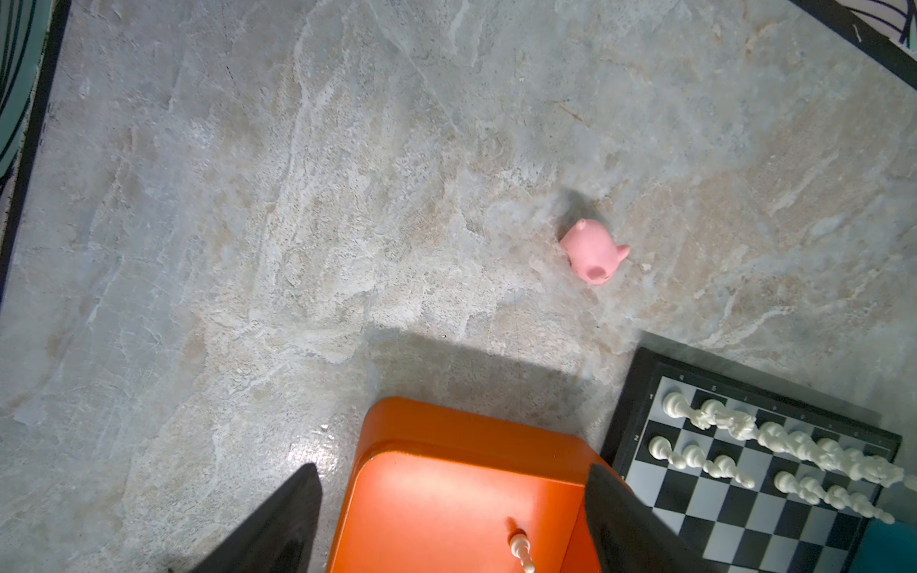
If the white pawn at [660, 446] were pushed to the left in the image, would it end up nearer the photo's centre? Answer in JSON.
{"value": "yes"}
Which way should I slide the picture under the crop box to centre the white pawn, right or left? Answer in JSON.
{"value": "left"}
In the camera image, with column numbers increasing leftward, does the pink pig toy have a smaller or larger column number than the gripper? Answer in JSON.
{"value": "smaller"}
